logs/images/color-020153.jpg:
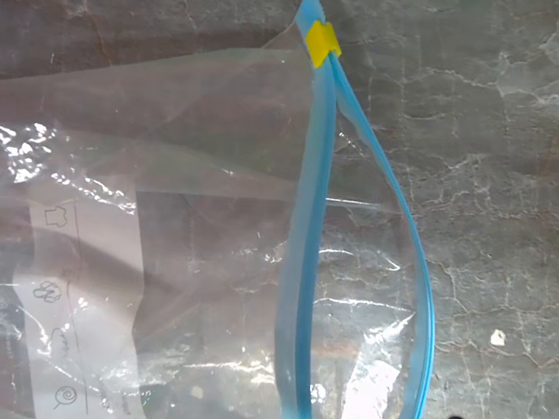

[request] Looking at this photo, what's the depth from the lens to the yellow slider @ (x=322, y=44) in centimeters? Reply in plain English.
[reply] Somewhere near 15.6 cm.
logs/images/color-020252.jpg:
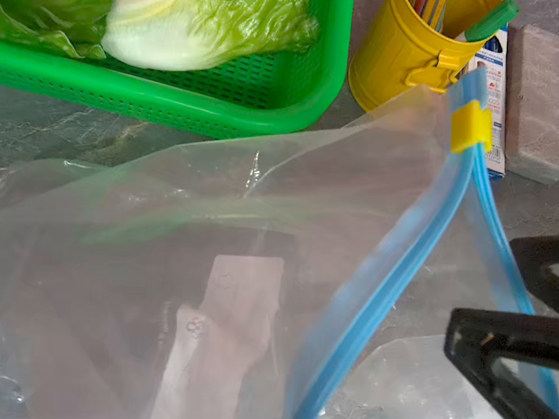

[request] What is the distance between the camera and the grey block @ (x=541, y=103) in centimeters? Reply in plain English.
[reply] Depth: 39.7 cm.
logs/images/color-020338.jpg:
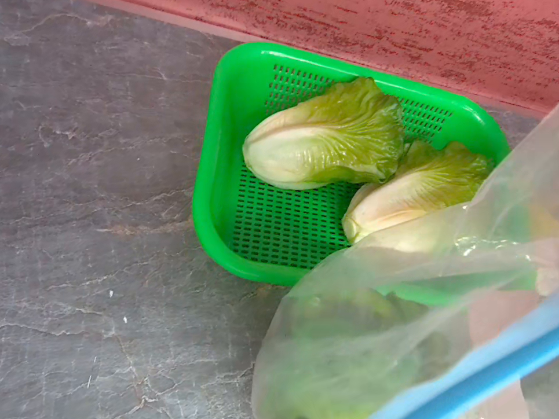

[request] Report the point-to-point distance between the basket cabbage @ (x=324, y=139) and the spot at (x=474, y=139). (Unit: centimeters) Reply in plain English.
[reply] ~22.9 cm
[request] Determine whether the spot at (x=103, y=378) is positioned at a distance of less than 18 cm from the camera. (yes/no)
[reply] No
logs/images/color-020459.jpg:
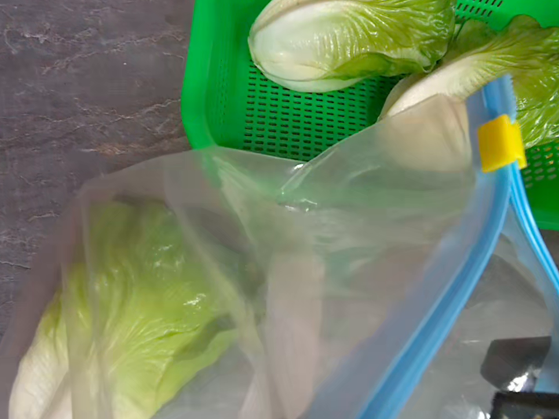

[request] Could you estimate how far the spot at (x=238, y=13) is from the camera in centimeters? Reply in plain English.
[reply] 39.5 cm, roughly.
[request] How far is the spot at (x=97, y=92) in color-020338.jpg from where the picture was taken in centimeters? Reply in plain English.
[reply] I'd say 48.5 cm.
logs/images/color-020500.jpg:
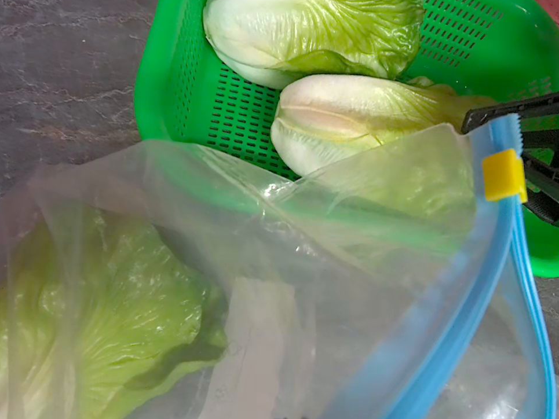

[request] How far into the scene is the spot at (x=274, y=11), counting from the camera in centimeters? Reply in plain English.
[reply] I'd say 31.1 cm.
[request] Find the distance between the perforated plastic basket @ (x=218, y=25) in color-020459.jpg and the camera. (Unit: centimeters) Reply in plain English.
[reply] It's roughly 32.0 cm from the lens.
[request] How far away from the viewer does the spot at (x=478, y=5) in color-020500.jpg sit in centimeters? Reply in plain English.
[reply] The spot at (x=478, y=5) in color-020500.jpg sits about 38.4 cm away.
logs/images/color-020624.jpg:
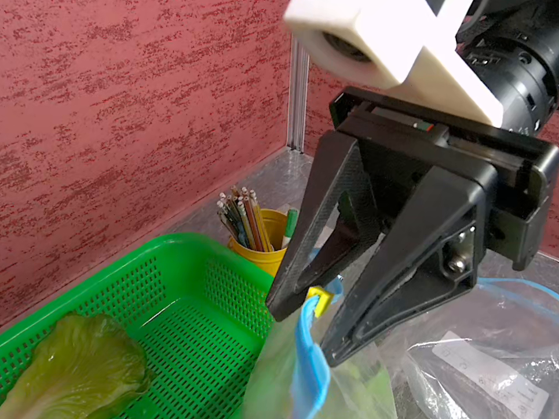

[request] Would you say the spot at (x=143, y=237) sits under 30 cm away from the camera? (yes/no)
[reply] No
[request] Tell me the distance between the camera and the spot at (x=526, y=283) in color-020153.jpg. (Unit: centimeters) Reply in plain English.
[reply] About 17.4 cm from the camera.
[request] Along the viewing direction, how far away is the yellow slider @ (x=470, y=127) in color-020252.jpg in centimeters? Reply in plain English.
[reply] It's about 11.1 cm away.
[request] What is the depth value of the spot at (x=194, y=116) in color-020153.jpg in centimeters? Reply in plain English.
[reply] Looks like 18.2 cm.
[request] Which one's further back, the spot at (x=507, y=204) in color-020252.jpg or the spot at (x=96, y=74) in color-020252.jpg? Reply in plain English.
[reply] The spot at (x=507, y=204) in color-020252.jpg is more distant.
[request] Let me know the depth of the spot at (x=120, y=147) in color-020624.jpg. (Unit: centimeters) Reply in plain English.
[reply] The depth is 62.5 cm.
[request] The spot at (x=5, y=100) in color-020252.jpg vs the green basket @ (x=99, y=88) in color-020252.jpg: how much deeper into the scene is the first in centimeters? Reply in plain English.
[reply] Something like 8.5 cm.
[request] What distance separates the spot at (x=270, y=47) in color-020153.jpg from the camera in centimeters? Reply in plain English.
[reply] The depth is 17.7 cm.
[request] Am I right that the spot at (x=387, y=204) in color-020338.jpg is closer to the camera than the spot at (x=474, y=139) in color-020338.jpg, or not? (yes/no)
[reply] Yes
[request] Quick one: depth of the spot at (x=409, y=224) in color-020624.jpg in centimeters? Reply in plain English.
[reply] Looks like 14.7 cm.
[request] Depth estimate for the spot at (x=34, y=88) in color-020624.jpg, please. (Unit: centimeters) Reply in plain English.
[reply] It's 49.4 cm away.
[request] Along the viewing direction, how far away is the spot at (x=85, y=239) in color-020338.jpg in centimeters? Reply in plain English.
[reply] It's about 41.0 cm away.
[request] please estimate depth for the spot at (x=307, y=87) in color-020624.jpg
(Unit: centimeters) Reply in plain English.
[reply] Estimated at 95.2 cm.
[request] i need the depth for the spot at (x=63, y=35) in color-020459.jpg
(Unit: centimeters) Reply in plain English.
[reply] About 38.3 cm from the camera.
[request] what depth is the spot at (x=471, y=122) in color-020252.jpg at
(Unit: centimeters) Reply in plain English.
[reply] Somewhere near 11.1 cm.
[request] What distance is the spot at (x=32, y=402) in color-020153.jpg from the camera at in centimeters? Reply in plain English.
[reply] 19.3 cm.
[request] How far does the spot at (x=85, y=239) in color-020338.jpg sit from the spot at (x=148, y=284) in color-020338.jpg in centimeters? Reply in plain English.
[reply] They're about 7.8 cm apart.
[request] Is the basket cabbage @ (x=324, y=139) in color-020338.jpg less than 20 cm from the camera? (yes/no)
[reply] No
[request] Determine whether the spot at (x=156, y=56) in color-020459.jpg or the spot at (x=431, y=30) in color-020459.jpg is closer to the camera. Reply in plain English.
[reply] Looks like the spot at (x=431, y=30) in color-020459.jpg.
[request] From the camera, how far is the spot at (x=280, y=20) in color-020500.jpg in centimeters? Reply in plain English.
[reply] Looks like 31.1 cm.
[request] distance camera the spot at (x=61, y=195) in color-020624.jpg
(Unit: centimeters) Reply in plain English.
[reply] That's 57.4 cm.
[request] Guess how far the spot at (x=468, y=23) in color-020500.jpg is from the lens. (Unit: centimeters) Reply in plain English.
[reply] That's 40.0 cm.
